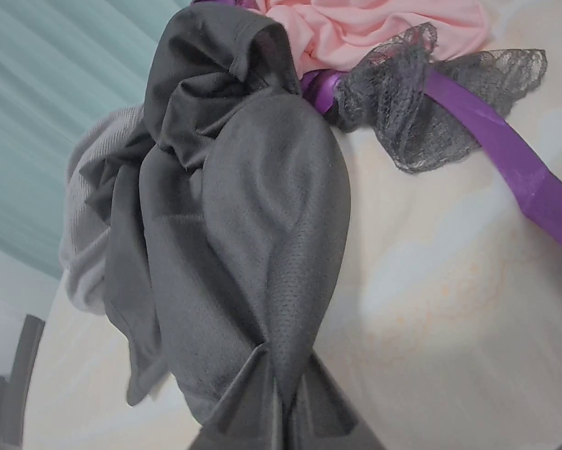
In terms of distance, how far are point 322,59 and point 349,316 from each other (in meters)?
0.15

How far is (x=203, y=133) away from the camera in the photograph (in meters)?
0.15

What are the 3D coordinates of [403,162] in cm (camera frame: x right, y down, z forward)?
(5.3, -2.7, 9.5)

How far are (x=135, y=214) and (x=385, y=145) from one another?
0.561 feet

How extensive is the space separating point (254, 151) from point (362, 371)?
97 millimetres

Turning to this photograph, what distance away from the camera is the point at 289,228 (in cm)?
9.3

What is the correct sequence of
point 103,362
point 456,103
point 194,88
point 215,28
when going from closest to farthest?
1. point 456,103
2. point 215,28
3. point 194,88
4. point 103,362

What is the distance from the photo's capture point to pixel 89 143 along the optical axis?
0.21 meters

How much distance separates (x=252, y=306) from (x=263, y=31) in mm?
137

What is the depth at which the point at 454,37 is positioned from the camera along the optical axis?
0.270 feet

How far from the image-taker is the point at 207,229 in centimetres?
11.7

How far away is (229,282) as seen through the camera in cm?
10.1

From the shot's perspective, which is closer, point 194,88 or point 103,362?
point 194,88

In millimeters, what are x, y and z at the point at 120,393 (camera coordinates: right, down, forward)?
(-128, 134, 143)

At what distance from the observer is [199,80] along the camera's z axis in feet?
0.43

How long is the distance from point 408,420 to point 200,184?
154 mm

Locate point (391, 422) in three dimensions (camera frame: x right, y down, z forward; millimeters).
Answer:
(33, 58, 54)

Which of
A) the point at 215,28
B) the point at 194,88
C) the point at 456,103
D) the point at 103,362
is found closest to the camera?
the point at 456,103

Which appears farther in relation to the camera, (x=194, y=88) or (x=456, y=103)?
(x=194, y=88)

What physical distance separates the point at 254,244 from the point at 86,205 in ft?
0.69

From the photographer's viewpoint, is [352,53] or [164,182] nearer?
[352,53]

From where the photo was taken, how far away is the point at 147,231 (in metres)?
0.13

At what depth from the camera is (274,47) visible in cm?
11.4
